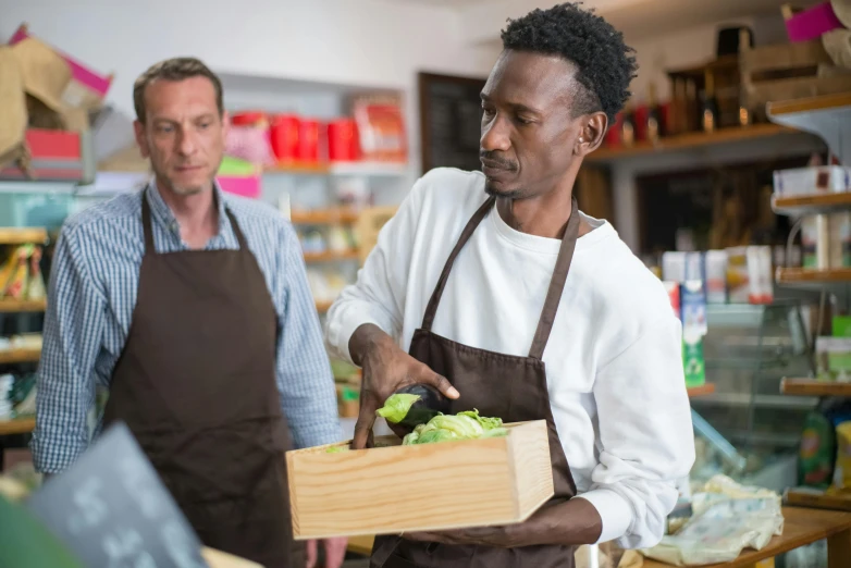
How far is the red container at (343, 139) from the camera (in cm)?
757.4
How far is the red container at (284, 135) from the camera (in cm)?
712.9
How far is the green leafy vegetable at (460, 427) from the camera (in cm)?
143.4
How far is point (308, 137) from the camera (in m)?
7.32
